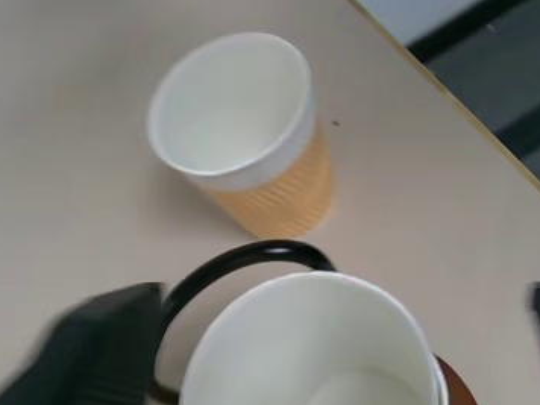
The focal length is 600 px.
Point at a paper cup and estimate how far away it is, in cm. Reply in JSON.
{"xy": [232, 125], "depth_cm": 26.8}
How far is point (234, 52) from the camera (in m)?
0.255
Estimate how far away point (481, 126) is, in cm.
29.5
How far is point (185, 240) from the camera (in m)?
0.321
